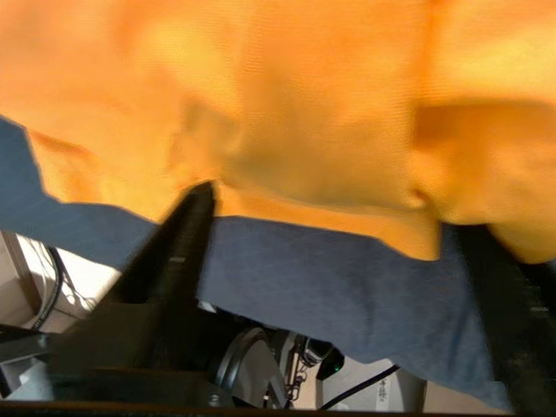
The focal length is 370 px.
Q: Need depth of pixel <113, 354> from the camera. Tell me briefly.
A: It's 0.068 m away.
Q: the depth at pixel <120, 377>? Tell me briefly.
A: Approximately 0.063 m.
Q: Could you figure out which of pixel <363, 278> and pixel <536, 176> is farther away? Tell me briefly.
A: Pixel <363, 278>.
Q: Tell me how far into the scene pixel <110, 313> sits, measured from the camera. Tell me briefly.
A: Approximately 0.076 m.
